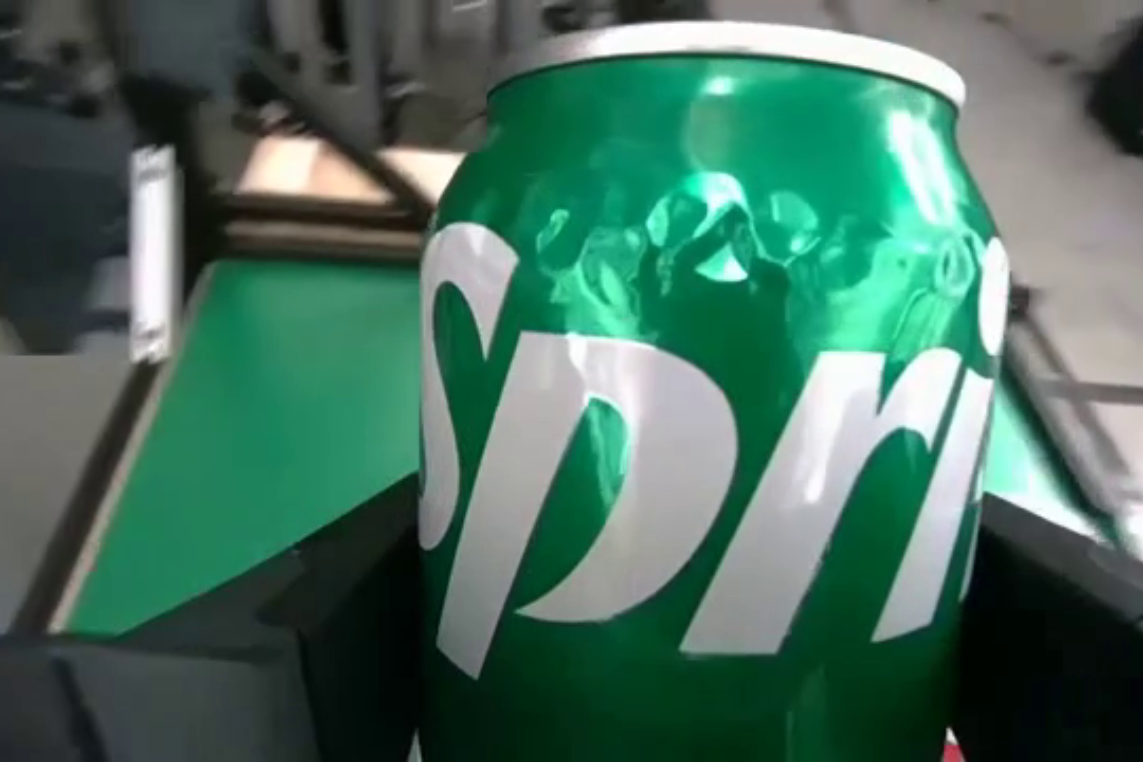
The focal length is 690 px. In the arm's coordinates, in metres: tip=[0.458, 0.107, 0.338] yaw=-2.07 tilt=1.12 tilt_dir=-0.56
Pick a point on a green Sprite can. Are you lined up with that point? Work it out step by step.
Green Sprite can: pixel (710, 382)
Where the gripper would land, going straight down: (685, 495)
Offset right in the picture ~ -0.009 m, after correcting for the viewing angle (in raw pixels, the point is right of the landing spot)
Offset up in the picture ~ -0.024 m, after correcting for the viewing angle (in raw pixels, the point is above the landing spot)
Picture right, in the arm's axes = (cos(yaw), sin(yaw)) = (cos(-2.07), sin(-2.07)) = (-0.479, -0.878)
Picture up, in the arm's axes = (-sin(yaw), cos(yaw)) = (0.878, -0.479)
Move = offset right * picture right + offset up * picture up = -0.009 * (-0.479, -0.878) + (-0.024) * (0.878, -0.479) = (-0.017, 0.019) m
Goal = tip + move = (0.458, 0.107) + (-0.017, 0.019) = (0.441, 0.126) m
Length of the move = sqrt((-0.017)**2 + 0.019**2) = 0.025 m
Lined up (within 0.02 m)? 0.025 >= 0.02, so no
